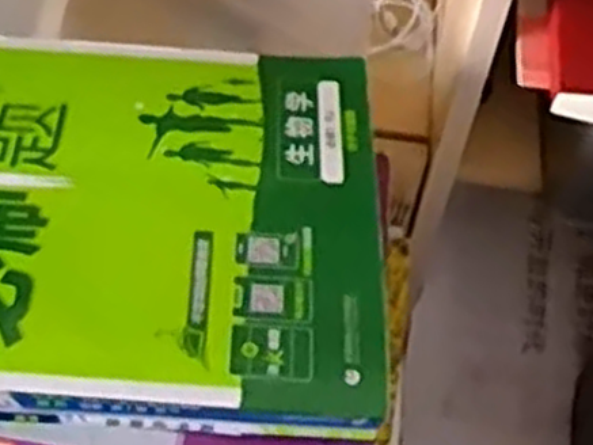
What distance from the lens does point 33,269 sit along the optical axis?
43.4cm

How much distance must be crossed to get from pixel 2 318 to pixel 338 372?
14.3cm

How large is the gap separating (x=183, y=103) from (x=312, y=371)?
0.161 meters

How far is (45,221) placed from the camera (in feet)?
1.480

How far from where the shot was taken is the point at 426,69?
0.671 m

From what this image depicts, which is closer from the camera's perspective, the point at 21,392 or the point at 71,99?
the point at 21,392

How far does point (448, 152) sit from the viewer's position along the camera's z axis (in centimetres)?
60.9

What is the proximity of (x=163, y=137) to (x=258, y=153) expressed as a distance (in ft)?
0.155

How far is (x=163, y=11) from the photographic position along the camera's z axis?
64.8cm

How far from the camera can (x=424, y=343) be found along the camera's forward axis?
2.466ft

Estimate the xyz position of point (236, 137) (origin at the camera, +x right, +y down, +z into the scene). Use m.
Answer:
(-0.030, -0.042, 0.494)

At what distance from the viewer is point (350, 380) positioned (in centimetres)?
42.1

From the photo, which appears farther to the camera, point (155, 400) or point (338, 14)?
point (338, 14)

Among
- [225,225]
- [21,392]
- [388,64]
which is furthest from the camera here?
[388,64]

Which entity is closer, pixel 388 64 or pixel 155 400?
pixel 155 400

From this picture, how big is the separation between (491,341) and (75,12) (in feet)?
1.281

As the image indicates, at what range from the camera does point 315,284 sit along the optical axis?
1.453ft

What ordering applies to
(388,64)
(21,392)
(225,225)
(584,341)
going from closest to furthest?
(21,392) → (225,225) → (388,64) → (584,341)

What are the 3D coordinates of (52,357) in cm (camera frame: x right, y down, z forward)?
(-10.1, 5.6, 41.1)

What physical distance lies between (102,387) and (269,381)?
0.225 feet

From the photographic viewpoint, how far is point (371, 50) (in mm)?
656

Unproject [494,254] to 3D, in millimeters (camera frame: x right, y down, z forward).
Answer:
(151, 24, 789)

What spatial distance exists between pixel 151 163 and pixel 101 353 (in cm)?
10.4
